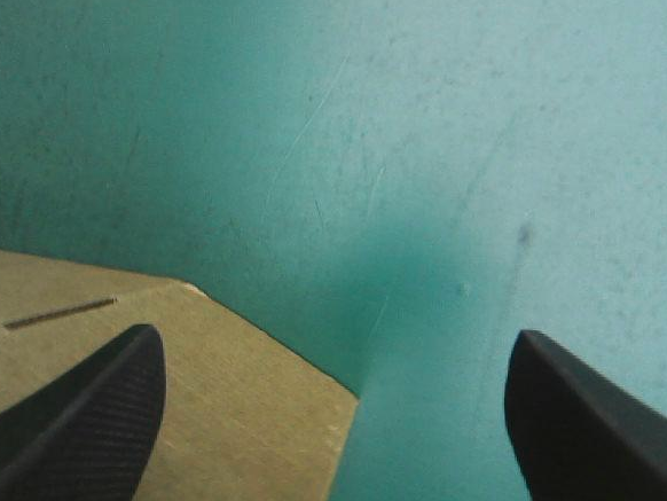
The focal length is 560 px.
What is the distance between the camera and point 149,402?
0.11 m

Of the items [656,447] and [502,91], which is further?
[502,91]

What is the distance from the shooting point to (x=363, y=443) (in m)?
0.27

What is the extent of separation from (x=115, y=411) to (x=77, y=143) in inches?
8.82

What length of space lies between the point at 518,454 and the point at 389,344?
152mm

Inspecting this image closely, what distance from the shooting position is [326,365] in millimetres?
275

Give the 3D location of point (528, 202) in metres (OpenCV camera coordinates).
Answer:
(0.089, -0.022, 0.259)

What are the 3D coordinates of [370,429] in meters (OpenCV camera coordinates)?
(0.018, 0.084, 0.273)

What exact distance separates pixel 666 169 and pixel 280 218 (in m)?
0.17

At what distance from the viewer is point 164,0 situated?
27.7 centimetres

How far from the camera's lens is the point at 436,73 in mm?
262

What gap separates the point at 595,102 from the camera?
0.25 m

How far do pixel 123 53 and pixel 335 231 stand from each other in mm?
140

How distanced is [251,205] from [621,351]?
0.18 m

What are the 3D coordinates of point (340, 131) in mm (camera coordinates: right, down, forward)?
(4, -57, 268)

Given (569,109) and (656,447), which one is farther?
(569,109)

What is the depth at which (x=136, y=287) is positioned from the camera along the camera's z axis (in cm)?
25.9

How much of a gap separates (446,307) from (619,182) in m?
0.09

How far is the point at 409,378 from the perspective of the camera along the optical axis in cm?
26.9

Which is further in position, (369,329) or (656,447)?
(369,329)

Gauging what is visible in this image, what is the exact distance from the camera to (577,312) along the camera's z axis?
0.846ft
